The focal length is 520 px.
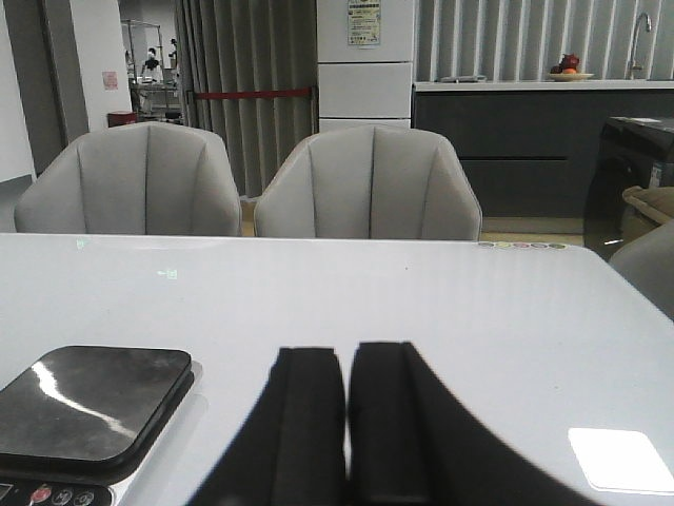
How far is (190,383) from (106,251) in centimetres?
49.1

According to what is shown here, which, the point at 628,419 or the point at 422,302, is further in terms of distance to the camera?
the point at 422,302

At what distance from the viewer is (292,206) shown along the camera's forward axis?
45.11 inches

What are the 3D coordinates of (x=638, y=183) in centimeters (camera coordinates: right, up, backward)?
(99.1, 18.4, -170.1)

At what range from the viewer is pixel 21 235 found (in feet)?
3.079

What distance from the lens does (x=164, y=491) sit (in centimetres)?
36.6

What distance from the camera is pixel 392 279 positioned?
0.727 metres

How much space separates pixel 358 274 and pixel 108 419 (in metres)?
0.421

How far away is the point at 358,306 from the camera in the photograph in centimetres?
64.6

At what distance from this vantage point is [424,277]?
2.407 feet

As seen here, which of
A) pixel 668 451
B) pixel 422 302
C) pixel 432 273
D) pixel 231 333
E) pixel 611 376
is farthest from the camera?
pixel 432 273

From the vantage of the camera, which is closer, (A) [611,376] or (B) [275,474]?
(B) [275,474]

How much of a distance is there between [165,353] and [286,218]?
68.7cm

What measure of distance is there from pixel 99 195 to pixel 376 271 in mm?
761

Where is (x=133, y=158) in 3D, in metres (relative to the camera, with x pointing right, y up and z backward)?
(-0.471, 0.192, -1.225)

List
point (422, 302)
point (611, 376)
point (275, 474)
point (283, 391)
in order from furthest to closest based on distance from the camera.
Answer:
point (422, 302) → point (611, 376) → point (283, 391) → point (275, 474)

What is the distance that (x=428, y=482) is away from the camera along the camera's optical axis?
7.8cm

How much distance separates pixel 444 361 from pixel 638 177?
4.976 ft

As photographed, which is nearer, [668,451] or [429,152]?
[668,451]

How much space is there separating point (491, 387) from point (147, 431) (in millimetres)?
298

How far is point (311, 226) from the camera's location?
46.10 inches

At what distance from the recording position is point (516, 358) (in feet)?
1.735

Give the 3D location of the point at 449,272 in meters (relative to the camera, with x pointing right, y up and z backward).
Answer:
(0.167, -0.046, -0.750)
